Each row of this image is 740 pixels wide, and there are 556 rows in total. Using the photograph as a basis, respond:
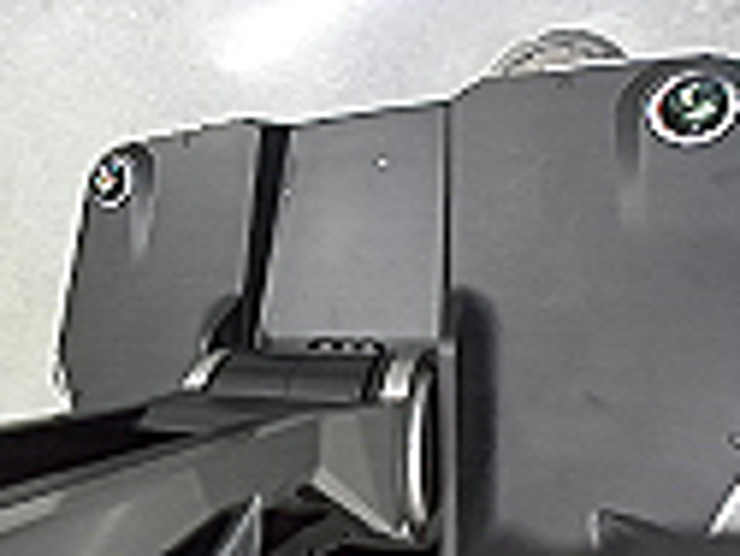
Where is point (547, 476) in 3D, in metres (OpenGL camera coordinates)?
(0.122, -0.137, -0.372)

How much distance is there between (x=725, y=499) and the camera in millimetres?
340

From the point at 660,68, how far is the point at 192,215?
429mm

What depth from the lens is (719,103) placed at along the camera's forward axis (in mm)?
380

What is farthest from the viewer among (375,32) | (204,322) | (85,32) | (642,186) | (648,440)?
(85,32)

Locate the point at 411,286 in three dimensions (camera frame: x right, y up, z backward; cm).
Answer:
(3.6, -0.8, -47.4)

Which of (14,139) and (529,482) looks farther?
(14,139)

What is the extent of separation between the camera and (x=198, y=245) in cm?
52.6

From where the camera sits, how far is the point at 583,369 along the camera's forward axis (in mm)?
383

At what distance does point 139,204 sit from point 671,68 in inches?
19.67

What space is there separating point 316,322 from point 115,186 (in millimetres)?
270

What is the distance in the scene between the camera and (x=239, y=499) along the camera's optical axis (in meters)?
0.201

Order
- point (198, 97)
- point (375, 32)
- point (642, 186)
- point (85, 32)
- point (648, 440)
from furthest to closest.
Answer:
point (85, 32) → point (198, 97) → point (375, 32) → point (642, 186) → point (648, 440)

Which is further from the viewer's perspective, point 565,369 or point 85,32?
point 85,32

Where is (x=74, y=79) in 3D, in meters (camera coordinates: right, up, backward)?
(-0.569, 0.382, -1.010)

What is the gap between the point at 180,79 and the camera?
3.012 feet

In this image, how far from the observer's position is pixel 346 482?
27.2 centimetres

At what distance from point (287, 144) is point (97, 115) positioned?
2.011 ft

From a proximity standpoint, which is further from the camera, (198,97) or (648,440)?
(198,97)

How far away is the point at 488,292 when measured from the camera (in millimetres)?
415

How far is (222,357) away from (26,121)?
0.937m

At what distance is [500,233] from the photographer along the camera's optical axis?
0.424m

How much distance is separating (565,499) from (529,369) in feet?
0.294
